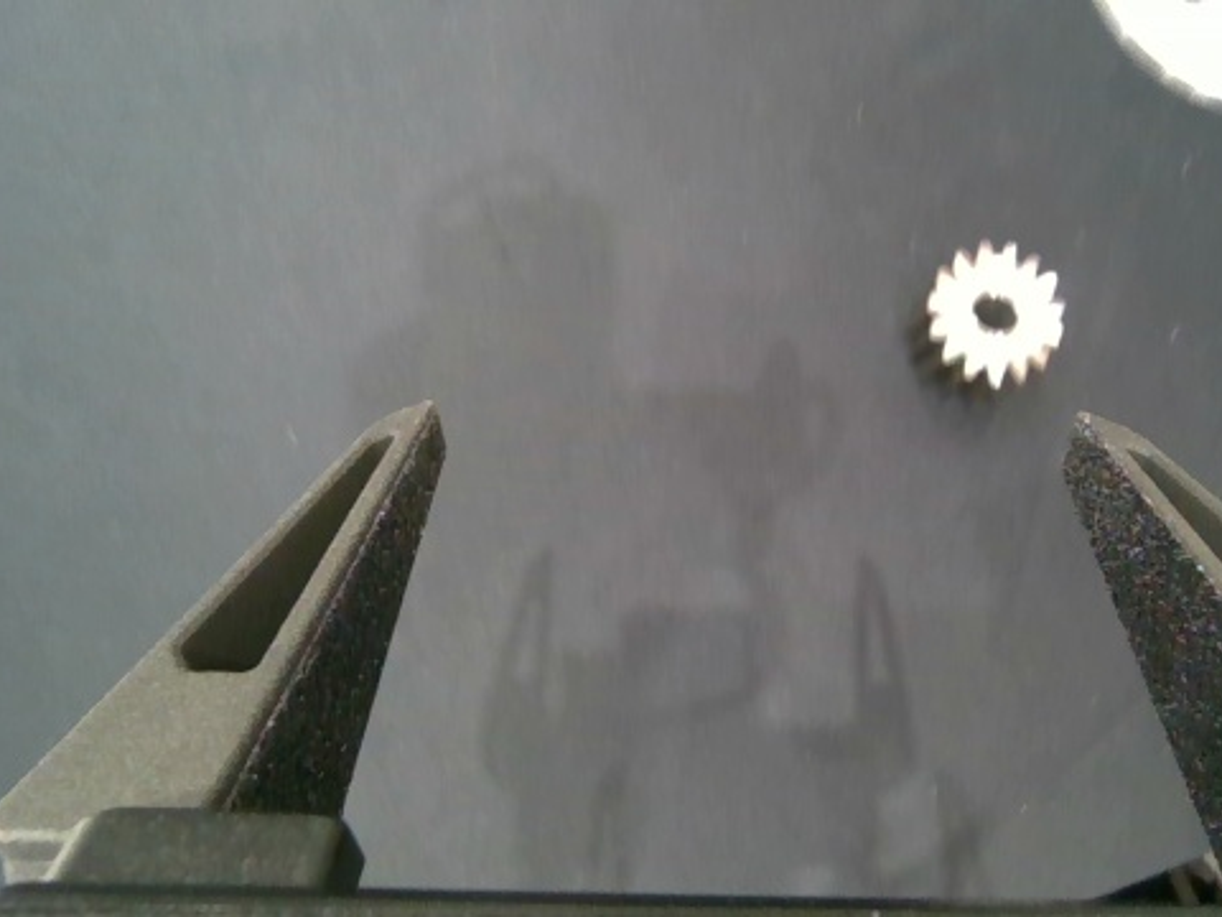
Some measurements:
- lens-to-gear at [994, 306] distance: 10.3 inches
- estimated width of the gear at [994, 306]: 1.6 inches
